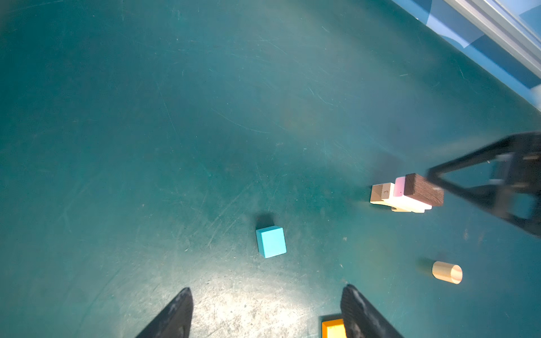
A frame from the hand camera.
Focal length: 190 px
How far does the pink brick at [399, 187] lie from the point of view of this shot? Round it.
11 inches.
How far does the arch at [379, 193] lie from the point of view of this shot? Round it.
12 inches.
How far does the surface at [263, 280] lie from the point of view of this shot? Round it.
10 inches.
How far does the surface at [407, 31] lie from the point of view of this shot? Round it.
15 inches.
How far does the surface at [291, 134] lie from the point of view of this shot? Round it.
11 inches.
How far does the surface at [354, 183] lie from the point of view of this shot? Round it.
12 inches.
